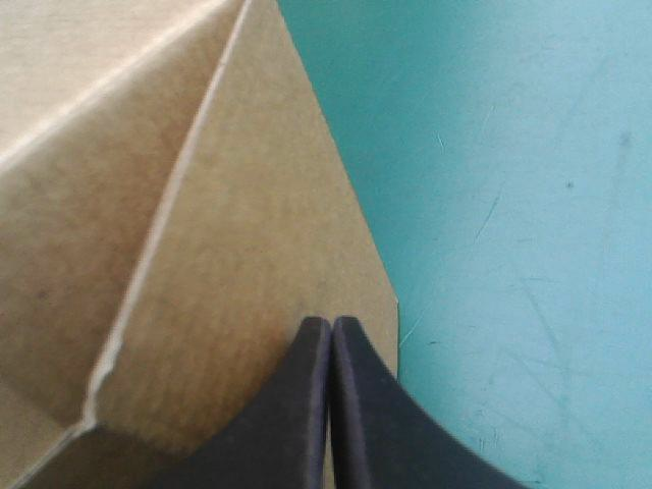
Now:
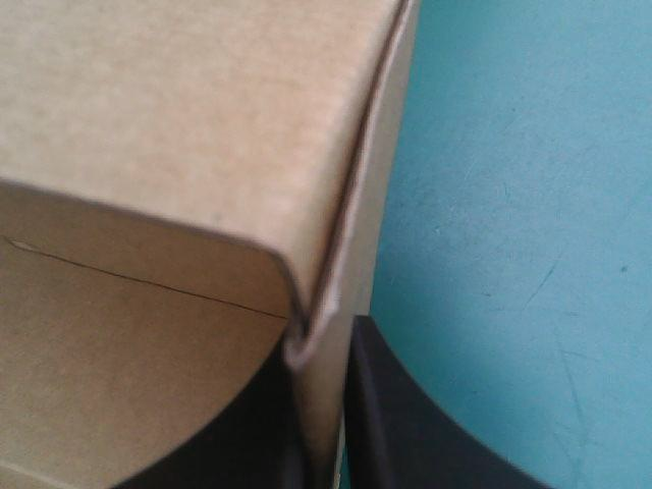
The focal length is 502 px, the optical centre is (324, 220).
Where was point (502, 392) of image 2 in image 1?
[464, 337]
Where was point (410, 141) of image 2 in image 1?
[340, 117]
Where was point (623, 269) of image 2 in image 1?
[569, 185]
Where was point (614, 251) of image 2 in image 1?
[557, 170]
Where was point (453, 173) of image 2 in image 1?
[385, 135]
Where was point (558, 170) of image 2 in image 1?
[487, 112]
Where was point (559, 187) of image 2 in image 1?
[490, 126]
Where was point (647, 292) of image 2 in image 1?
[600, 202]
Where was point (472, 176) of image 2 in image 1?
[403, 134]
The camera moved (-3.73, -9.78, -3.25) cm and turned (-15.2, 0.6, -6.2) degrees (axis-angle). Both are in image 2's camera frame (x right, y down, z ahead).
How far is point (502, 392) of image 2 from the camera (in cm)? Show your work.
Match in image 1: (464, 337)
Lens distortion: small
With the camera's turn undone = (464, 337) rotated by (15.2, -0.6, 6.2) degrees = (448, 215)
Disparity in y = 215 − 392 = -177 px
Pixels from centre = 215 − 220 = -5 px
Depth = (focal length × move down − pixels from centre × move ahead) / disparity = (502 × (-9.78) − (-5) × (-3.25)) / (-177) = (-4909.56 − 16.25) / (-177) = -4925.81 / (-177) = 27.8 cm
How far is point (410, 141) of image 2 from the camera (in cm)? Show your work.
Match in image 1: (340, 117)
Lens distortion: small
With the camera's turn undone = (340, 117) rotated by (15.2, -0.6, 6.2) degrees = (356, -31)
Disparity in y = -31 − 141 = -172 px
Pixels from centre = -31 − 220 = -251 px
Depth = (focal length × move down − pixels from centre × move ahead) / disparity = (502 × (-9.78) − (-251) × (-3.25)) / (-172) = (-4909.56 − 815.75) / (-172) = -5725.31 / (-172) = 33.3 cm
